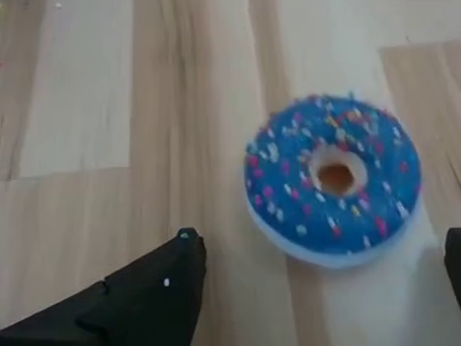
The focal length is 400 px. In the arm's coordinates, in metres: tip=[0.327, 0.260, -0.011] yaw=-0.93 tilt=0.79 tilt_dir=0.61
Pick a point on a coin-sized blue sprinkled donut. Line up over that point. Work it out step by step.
Coin-sized blue sprinkled donut: pixel (333, 181)
Spot straight below the gripper: (326, 242)
Gap right in the picture ~ 0.000 m
Gap up in the picture ~ 0.012 m
Picture right, in the arm's axes = (cos(yaw), sin(yaw)) = (cos(-0.93), sin(-0.93)) = (0.598, -0.802)
Picture up, in the arm's axes = (-sin(yaw), cos(yaw)) = (0.802, 0.598)
Move = gap right * picture right + gap up * picture up = 0.000 * (0.598, -0.802) + 0.012 * (0.802, 0.598) = (0.010, 0.007) m
New position = tip + move = (0.327, 0.260) + (0.010, 0.007) = (0.337, 0.267) m
Length of the move = sqrt(0.010**2 + 0.007**2) = 0.012 m
Lined up to begin with (within 0.02 m)? 0.012 < 0.02, so yes
